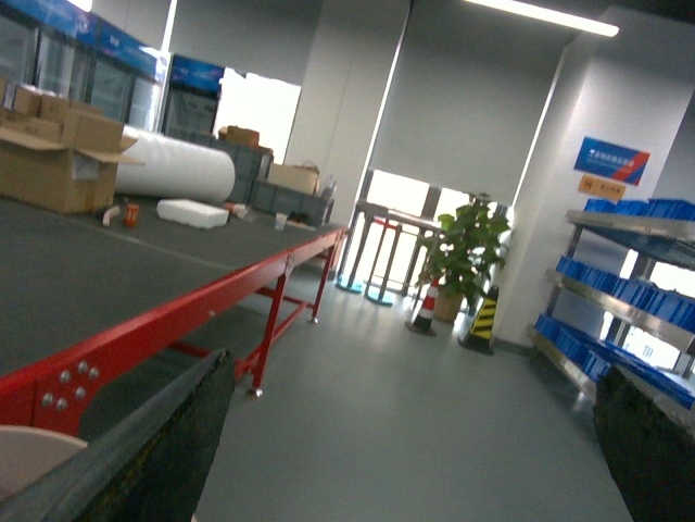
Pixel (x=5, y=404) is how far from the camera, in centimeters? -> 63.5 cm
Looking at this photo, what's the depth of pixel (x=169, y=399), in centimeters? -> 7.8 cm
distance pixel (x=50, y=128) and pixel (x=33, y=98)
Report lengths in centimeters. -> 26.0 cm
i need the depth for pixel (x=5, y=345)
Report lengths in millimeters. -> 750 mm
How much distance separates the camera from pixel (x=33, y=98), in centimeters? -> 165.9 cm
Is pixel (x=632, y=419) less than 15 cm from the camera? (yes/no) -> yes
